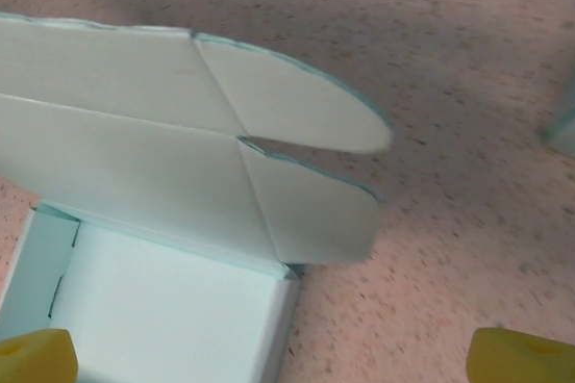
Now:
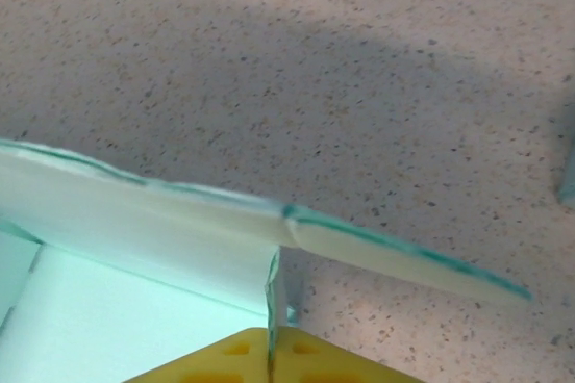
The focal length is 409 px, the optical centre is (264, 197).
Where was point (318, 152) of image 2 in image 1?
hidden
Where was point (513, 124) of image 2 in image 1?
[507, 69]
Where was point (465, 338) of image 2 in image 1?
[441, 263]
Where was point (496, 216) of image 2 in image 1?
[482, 156]
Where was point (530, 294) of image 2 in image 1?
[506, 226]
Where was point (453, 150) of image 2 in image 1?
[447, 93]
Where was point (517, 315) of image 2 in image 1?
[491, 245]
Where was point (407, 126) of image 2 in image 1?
[406, 70]
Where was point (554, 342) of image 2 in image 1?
[523, 269]
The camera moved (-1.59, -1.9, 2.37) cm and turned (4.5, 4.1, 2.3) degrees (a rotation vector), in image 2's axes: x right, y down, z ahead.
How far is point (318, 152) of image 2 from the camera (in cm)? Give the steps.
In image 1: hidden, so can't triangulate
Estimated depth: about 22.5 cm
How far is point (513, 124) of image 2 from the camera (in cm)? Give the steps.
In image 1: (507, 69)
Lens distortion: small
Corrected for the turn = (507, 69) rotated by (-4.5, -4.1, -2.3) degrees = (460, 99)
Disparity in x = 460 - 513 = -53 px
Pixels from centre = 460 - 264 = 196 px
Depth = (focal length * move right - pixels from centre * move ahead) / disparity = (409 * (-1.59) - 196 * 2.37) / (-53) = (-650.31 - 464.52) / (-53) = -1114.83 / (-53) = 21.0 cm
